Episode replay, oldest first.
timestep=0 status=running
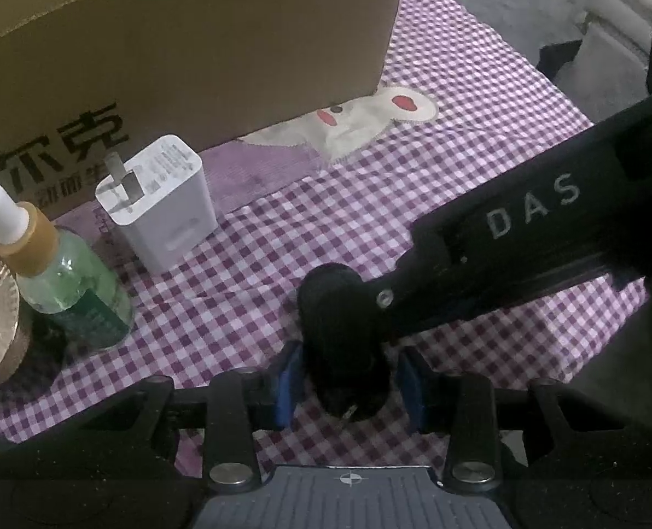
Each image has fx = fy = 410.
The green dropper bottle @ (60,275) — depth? About 0.114 meters.
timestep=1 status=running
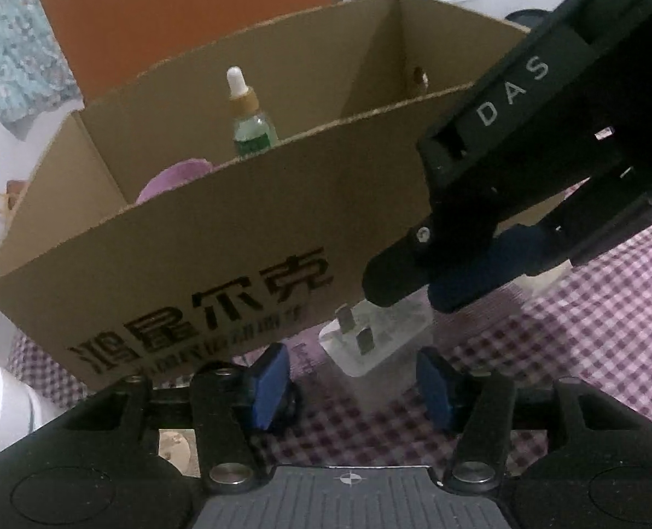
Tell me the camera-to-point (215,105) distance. About 0.321 meters.
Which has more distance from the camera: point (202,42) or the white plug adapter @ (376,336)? Point (202,42).
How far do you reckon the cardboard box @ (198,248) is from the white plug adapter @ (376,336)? About 0.078 meters.
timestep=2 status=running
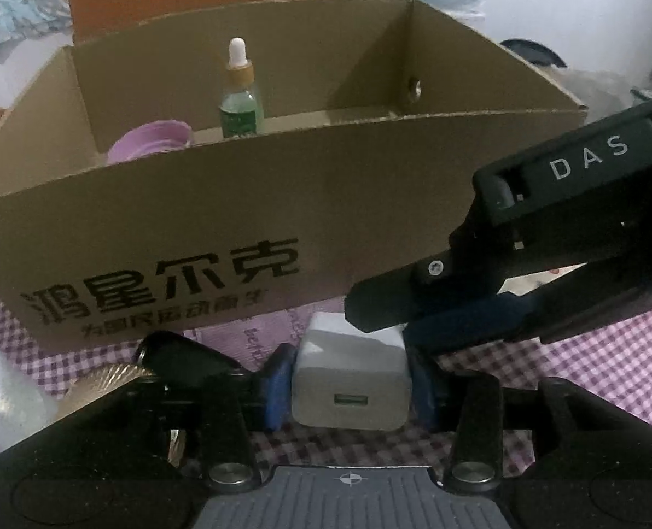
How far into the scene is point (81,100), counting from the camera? About 0.279 meters.
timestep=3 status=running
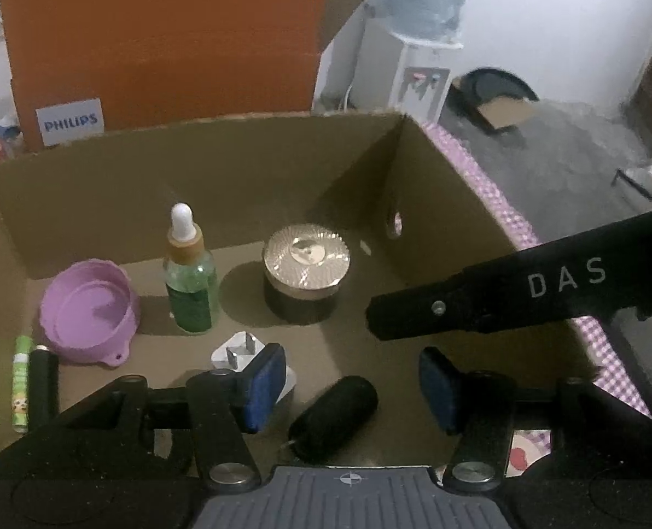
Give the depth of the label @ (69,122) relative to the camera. About 0.441 meters.
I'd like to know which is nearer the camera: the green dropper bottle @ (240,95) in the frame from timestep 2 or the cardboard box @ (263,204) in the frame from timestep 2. The cardboard box.
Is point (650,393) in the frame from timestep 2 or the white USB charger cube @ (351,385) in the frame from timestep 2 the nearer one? The white USB charger cube @ (351,385) in the frame from timestep 2.
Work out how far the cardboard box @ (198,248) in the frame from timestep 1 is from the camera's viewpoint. About 0.160 meters.
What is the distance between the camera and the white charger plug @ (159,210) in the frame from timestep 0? About 0.147 meters.
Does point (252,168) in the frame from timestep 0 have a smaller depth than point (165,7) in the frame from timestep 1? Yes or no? Yes.
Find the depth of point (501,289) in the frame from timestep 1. About 0.207 meters.
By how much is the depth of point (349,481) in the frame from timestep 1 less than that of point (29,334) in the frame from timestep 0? 0.069 meters.
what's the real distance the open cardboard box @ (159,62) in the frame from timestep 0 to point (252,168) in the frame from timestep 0 About 0.076 meters.
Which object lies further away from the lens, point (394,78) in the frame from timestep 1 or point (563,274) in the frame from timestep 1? Point (394,78) in the frame from timestep 1.
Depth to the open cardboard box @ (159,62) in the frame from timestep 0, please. About 0.151 meters.
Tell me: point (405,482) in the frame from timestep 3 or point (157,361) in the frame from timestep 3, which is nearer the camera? Point (405,482) in the frame from timestep 3.
